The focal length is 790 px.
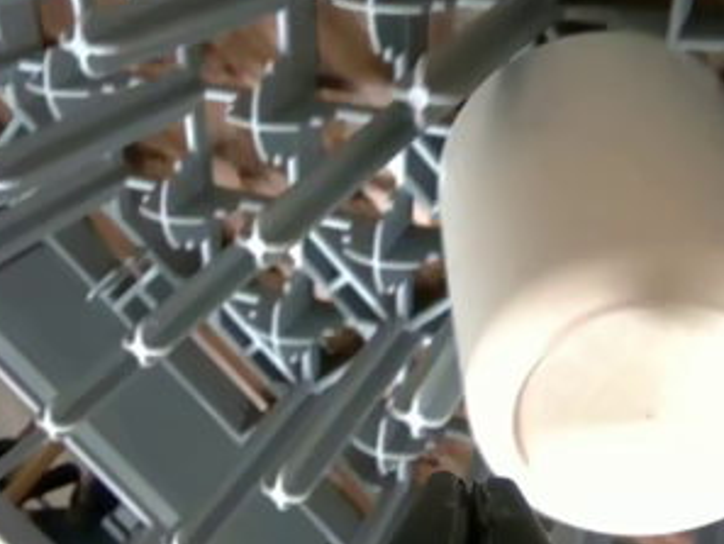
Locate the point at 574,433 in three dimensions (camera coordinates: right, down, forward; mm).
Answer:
(34, 26, 125)

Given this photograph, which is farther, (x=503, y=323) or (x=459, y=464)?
(x=459, y=464)

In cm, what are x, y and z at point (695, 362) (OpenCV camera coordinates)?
(5.1, 1.4, 11.5)

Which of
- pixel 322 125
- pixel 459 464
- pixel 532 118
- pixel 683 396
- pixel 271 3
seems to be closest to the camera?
pixel 683 396

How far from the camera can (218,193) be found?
276 millimetres

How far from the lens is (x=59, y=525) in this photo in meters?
0.28

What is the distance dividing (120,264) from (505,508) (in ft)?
0.87

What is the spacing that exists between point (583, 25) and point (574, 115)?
0.221 ft

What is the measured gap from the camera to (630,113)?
13.6 cm

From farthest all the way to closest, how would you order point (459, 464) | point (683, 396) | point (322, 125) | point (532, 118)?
point (459, 464) → point (322, 125) → point (532, 118) → point (683, 396)

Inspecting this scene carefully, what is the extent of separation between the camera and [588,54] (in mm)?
149

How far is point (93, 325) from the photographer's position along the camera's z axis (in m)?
0.31

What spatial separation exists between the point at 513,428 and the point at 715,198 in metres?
0.05

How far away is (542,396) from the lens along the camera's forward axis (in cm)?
12.3

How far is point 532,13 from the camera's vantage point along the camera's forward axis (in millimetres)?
180

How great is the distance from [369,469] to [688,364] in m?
0.21

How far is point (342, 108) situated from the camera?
0.783ft

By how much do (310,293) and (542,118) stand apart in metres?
0.15

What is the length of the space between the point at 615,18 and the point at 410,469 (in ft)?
0.61

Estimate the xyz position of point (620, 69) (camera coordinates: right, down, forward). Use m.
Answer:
(0.049, -0.039, 0.145)

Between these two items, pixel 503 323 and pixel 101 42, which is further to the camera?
pixel 101 42

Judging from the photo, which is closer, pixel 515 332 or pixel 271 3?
pixel 515 332

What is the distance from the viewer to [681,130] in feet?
0.43
